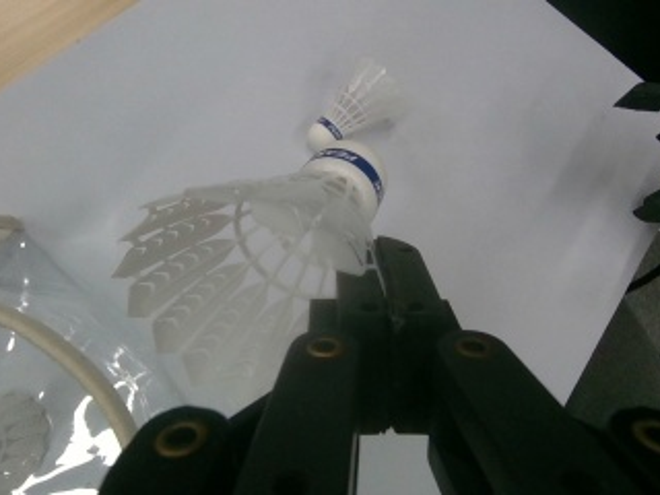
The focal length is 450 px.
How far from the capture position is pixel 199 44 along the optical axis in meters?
0.384

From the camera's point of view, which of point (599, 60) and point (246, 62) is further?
point (599, 60)

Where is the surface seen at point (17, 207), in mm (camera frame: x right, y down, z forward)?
(-223, -29, 316)

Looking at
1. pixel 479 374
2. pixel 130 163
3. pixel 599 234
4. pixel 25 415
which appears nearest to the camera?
pixel 479 374

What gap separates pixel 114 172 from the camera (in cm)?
33.8

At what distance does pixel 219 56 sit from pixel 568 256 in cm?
36.0

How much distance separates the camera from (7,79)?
14.15 inches

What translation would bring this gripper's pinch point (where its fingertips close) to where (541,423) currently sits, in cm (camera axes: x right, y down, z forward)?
(1.7, 1.5, -5.8)

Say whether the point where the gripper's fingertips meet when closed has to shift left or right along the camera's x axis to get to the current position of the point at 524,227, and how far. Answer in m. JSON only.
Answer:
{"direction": "right", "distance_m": 0.168}

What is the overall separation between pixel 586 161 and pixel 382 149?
0.215 metres

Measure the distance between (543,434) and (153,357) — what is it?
0.301 metres

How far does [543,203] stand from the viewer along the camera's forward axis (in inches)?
16.52

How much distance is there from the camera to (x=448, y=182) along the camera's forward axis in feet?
1.321

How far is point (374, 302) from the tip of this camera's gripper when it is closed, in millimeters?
24

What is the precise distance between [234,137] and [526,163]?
27.4 centimetres

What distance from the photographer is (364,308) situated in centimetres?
8.8

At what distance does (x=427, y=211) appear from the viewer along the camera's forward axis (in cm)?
39.0

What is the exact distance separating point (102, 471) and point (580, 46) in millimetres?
589

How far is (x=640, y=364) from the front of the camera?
0.506m

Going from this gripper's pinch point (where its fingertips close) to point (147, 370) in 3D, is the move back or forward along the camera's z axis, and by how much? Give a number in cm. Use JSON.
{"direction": "forward", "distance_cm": 19.3}

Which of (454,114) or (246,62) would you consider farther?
(454,114)

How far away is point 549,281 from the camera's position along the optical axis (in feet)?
1.308

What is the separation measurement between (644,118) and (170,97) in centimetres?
48.2

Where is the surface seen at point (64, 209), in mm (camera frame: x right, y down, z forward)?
(-192, -28, 323)

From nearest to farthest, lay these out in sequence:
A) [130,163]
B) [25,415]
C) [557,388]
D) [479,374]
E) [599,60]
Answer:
1. [479,374]
2. [25,415]
3. [130,163]
4. [557,388]
5. [599,60]

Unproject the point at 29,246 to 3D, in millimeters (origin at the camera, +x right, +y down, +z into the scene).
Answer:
(-210, -1, 311)
